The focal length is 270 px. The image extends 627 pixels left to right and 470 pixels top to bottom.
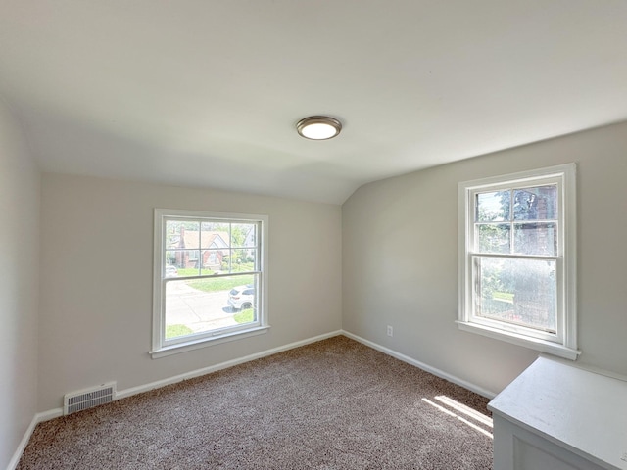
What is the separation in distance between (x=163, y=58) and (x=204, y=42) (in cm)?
23

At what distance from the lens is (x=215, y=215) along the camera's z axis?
2.98 meters

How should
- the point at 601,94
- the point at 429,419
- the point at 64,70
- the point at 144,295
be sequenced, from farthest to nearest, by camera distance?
the point at 144,295 → the point at 429,419 → the point at 601,94 → the point at 64,70

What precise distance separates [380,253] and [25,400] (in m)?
3.44

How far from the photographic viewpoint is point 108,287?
2416 millimetres

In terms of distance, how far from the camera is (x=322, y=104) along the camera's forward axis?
5.18ft

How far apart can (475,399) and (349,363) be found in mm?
1255

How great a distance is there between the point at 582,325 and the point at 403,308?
1.54 metres

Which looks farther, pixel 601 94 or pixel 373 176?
pixel 373 176

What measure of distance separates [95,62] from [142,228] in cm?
171

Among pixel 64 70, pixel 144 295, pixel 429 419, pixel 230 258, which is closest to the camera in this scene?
pixel 64 70

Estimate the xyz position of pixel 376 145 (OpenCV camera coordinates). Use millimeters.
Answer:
(535, -759, 2271)

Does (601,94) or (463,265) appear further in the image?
(463,265)

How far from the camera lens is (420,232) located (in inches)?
118

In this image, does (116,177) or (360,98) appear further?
(116,177)

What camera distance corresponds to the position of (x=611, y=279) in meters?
1.84

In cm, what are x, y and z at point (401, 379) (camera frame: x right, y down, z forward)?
(90, 149, 276)

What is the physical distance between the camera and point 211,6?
0.90 m

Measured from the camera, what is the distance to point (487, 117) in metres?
1.73

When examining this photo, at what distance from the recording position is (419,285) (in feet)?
9.92

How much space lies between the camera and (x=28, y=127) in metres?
1.78

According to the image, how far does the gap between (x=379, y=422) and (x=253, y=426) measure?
993mm

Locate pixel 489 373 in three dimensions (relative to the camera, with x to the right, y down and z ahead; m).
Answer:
(1.60, 1.26, 2.44)
